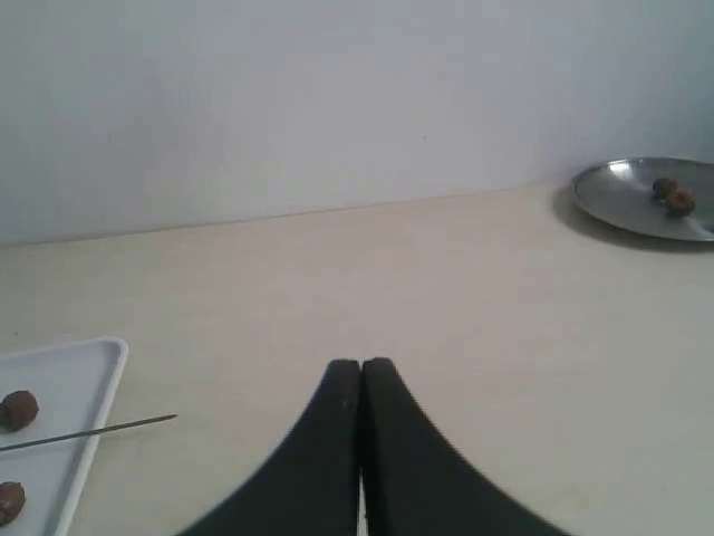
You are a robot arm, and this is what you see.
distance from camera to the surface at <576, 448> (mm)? 352 millimeters
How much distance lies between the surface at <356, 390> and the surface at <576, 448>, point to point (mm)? 306 millimeters
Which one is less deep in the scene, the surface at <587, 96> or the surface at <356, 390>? the surface at <356, 390>
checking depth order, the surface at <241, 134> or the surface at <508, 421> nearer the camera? the surface at <508, 421>
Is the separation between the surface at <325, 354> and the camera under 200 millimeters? no
